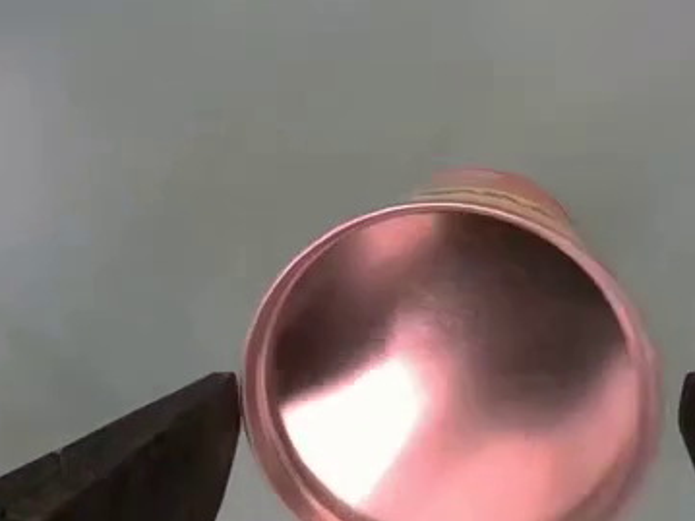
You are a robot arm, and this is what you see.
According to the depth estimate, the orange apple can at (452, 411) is 4 inches from the camera.
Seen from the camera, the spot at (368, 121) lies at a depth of 7 inches.
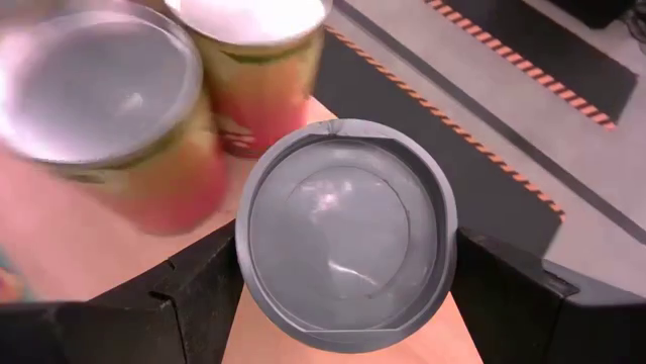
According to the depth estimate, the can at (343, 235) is 4 inches from the camera.
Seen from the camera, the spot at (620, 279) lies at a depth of 51 inches.
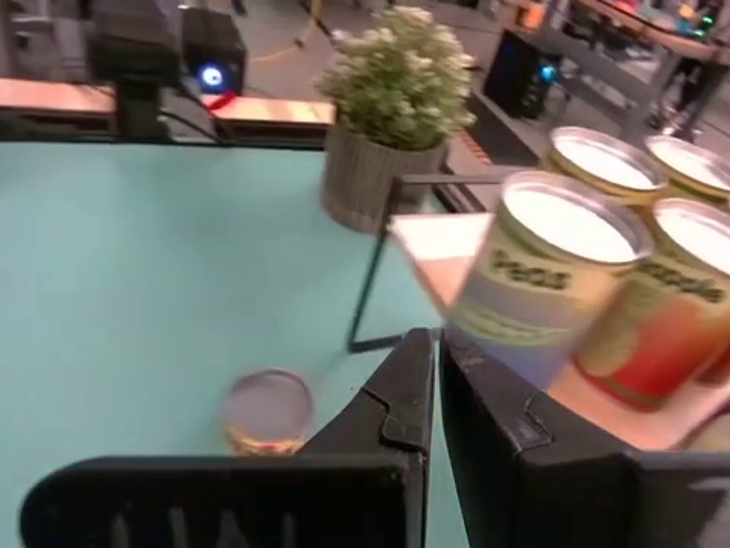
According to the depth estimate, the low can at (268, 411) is 14 inches from the camera.
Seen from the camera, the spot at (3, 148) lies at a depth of 22 inches.
